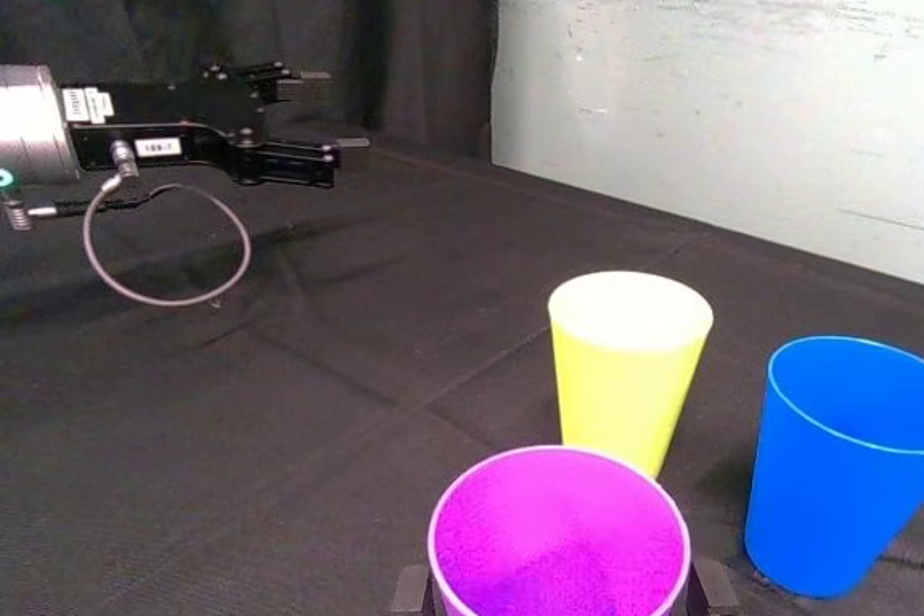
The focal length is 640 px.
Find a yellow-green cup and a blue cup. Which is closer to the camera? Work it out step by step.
Yellow-green cup: pixel (627, 364), depth ≈ 22.5 cm
Blue cup: pixel (860, 459), depth ≈ 18.3 cm
Compare the depths: 18.3 < 22.5
Answer: blue cup
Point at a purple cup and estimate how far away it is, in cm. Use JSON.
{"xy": [561, 583], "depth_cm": 20.5}
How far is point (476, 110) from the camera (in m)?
0.844
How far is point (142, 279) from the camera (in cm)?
44.8
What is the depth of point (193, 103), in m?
0.343
